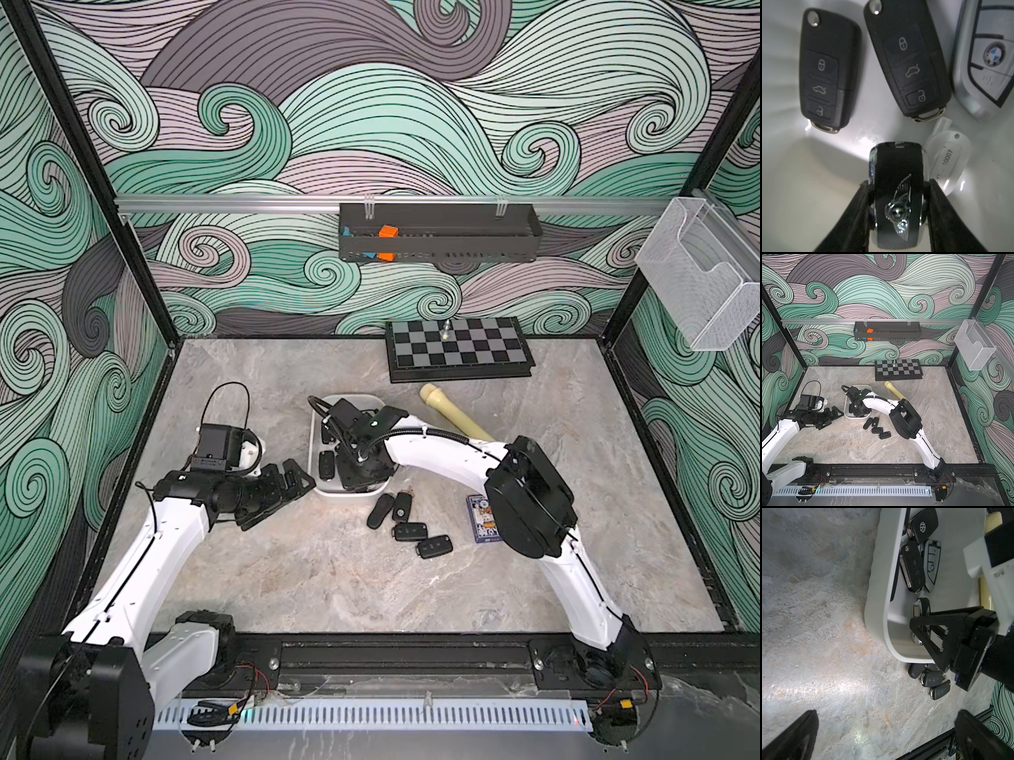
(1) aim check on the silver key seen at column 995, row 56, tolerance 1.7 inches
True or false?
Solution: False.
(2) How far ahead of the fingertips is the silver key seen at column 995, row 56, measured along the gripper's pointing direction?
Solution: About 1.3 inches.
